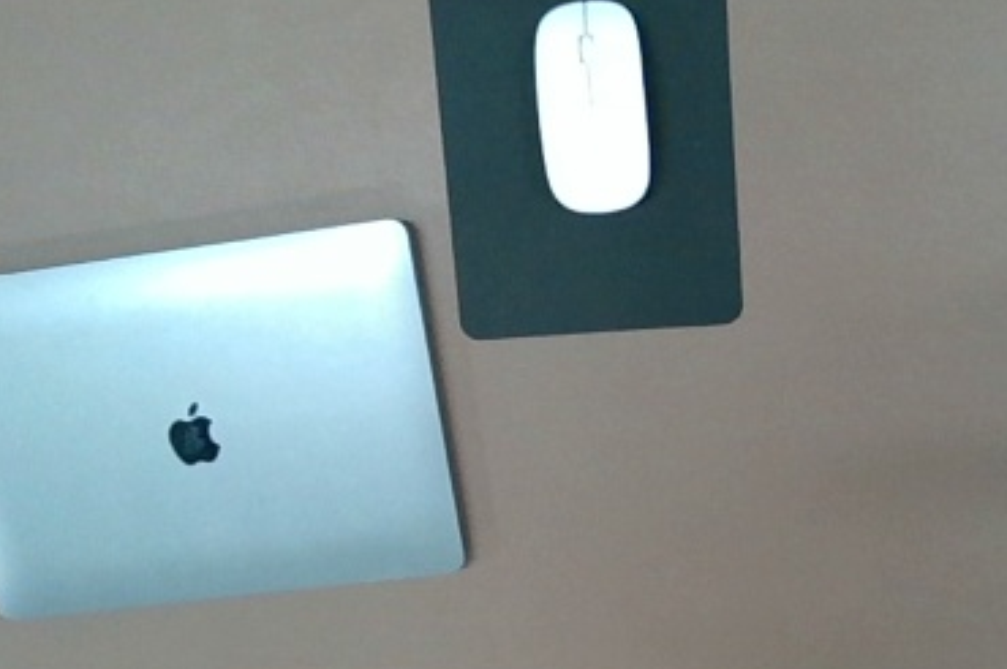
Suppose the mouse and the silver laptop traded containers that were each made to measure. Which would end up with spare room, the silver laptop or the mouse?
The mouse.
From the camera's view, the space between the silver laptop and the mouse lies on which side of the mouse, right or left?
Left.
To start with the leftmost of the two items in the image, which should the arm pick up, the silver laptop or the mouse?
The silver laptop.
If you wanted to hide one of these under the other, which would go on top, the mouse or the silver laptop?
The silver laptop.
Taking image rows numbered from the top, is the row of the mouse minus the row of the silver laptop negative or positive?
Negative.
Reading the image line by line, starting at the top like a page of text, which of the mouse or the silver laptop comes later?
The silver laptop.
